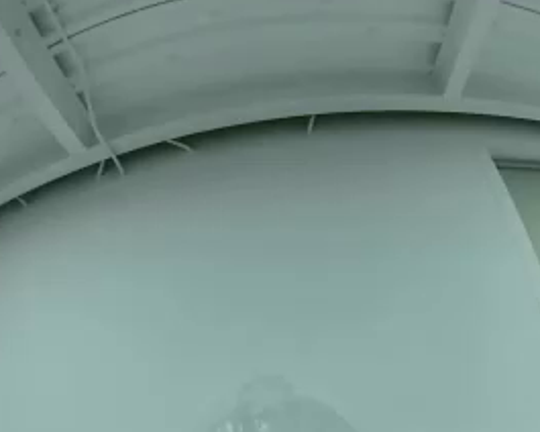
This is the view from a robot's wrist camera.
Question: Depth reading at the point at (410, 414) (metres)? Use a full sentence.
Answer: The point at (410, 414) appears at a camera distance of 0.87 m.

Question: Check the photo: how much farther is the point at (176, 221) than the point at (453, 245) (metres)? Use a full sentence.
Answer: The point at (176, 221) is farther from the camera than the point at (453, 245) by 0.34 m.

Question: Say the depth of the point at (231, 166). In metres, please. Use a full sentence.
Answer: From the lens, the point at (231, 166) is about 1.70 m away.

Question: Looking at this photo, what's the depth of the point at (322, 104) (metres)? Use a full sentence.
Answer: Measured from the camera, the point at (322, 104) is 1.60 m away.

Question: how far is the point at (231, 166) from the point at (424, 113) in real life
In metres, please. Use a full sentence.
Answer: The vector from the point at (424, 113) to the point at (231, 166) has a length of 1.13 m.

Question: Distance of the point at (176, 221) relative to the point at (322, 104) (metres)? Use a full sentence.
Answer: The 3D distance between the point at (322, 104) and the point at (176, 221) comes to 0.89 m.

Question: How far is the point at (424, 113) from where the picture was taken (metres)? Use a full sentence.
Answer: In this image, the depth of the point at (424, 113) is roughly 1.75 m.

